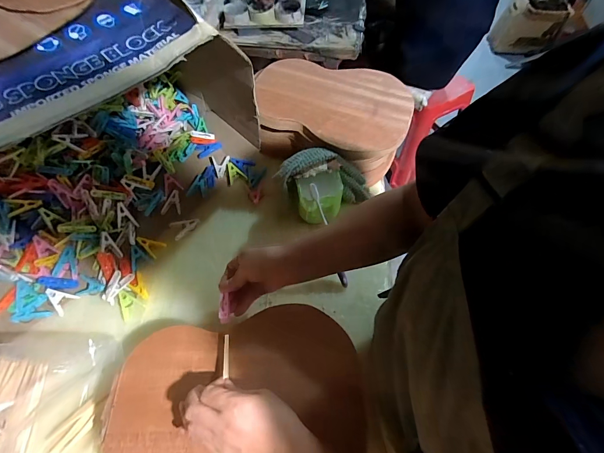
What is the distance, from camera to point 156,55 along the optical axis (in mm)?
428

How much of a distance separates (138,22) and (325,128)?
1.089 feet

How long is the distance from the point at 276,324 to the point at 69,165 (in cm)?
49.4

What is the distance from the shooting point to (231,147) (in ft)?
2.407

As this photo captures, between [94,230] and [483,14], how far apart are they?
1.276m

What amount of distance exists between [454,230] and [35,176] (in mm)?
675

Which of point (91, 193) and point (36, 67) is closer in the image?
point (36, 67)

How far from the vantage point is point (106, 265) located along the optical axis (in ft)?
1.851

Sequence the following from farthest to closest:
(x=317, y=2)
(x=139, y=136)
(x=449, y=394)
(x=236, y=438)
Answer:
(x=317, y=2), (x=139, y=136), (x=236, y=438), (x=449, y=394)

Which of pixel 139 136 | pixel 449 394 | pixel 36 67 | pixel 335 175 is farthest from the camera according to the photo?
pixel 139 136

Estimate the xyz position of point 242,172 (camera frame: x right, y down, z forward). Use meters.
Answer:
(-0.125, -0.114, 0.687)

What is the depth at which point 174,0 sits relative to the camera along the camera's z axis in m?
0.455

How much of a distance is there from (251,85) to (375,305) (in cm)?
43.1

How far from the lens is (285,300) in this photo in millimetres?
562

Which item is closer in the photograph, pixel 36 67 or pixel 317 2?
pixel 36 67

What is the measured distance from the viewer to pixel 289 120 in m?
0.633

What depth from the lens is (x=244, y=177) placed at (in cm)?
68.5

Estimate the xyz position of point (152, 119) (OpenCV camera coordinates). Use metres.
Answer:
(-0.324, -0.233, 0.715)

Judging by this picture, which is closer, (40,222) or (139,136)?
(40,222)

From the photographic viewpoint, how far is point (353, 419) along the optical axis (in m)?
0.421

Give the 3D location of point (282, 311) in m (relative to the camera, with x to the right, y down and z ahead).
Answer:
(-0.028, 0.125, 0.488)

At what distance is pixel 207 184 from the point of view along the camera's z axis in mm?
677

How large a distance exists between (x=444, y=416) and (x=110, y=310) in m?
0.532
